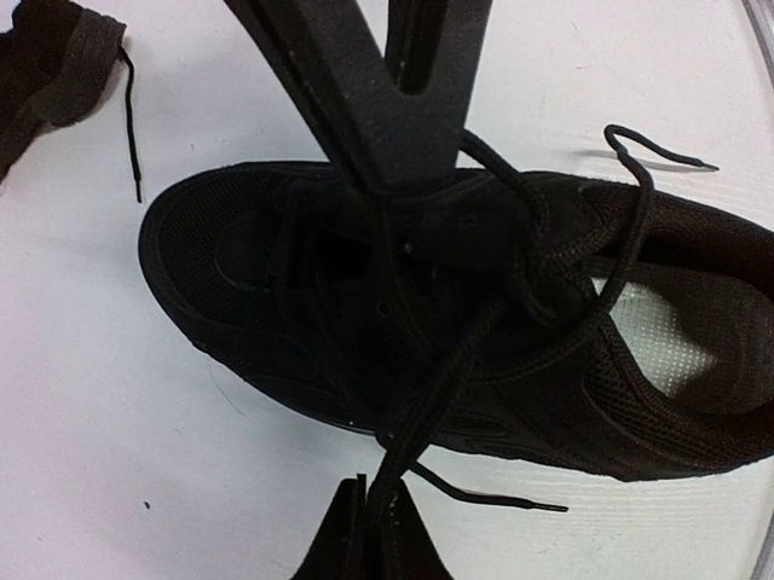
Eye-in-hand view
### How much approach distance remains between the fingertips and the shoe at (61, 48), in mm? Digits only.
204

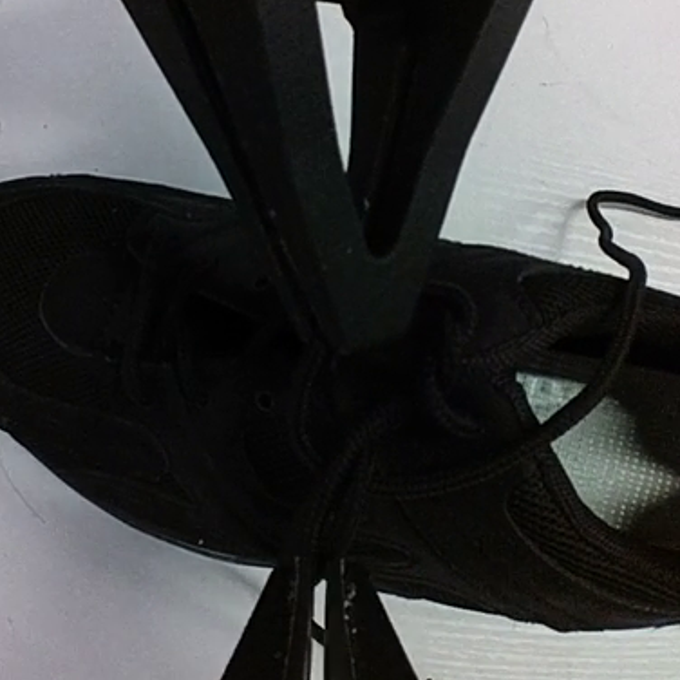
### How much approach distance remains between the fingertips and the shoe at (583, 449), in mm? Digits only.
54

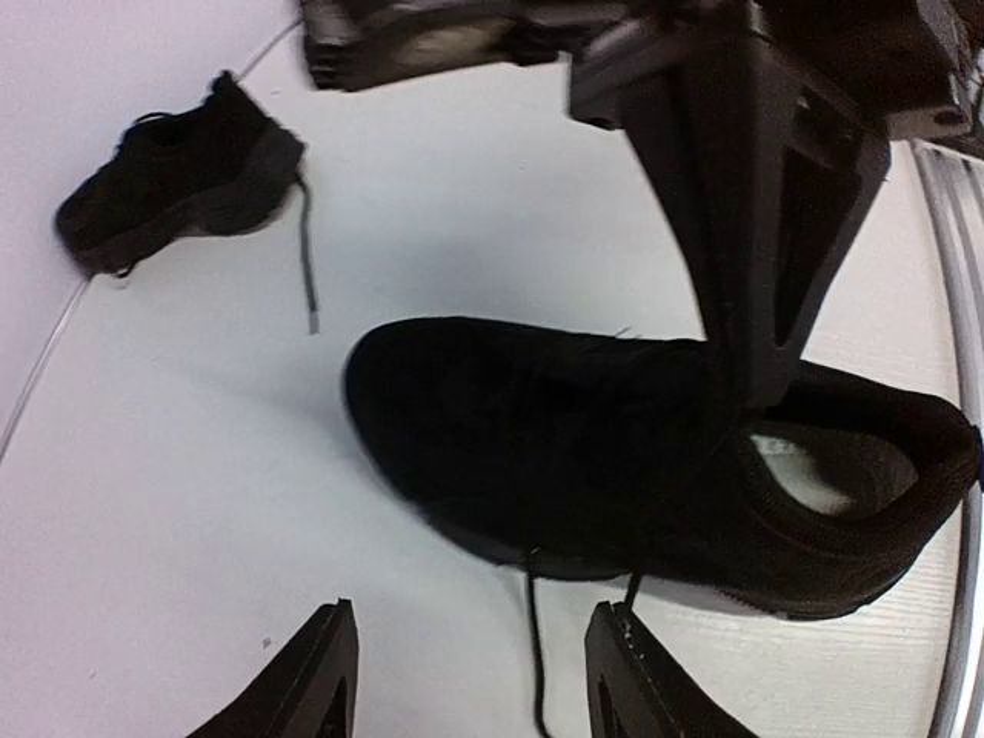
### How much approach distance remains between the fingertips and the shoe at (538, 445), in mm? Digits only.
96

